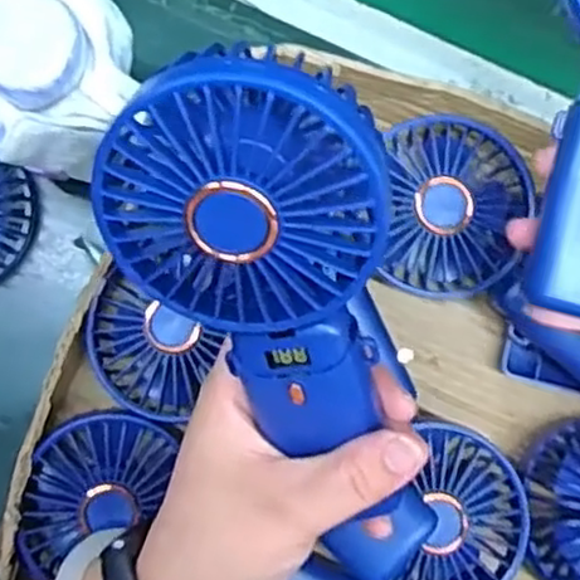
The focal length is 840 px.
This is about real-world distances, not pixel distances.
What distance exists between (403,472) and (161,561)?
0.095 m

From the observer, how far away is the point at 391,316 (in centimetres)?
45.8

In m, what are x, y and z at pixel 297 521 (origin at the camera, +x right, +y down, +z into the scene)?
(0.001, 0.076, 0.294)

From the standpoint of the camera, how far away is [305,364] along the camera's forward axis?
0.946 feet

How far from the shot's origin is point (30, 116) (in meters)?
0.317

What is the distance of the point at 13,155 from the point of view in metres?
0.316

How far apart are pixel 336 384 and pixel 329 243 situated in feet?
0.196

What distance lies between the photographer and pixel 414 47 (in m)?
0.478

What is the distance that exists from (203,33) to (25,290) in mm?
171

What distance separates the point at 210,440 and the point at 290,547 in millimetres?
45

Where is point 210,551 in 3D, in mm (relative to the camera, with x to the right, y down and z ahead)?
(-28, 90, 302)

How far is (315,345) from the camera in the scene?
284 millimetres

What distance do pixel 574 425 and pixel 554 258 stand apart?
145 mm

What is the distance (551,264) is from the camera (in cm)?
34.4

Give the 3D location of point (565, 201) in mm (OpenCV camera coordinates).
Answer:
(106, -36, 341)

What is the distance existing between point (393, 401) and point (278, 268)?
8.6 cm

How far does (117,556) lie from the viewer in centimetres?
32.4

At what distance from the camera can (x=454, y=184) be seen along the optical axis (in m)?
0.410
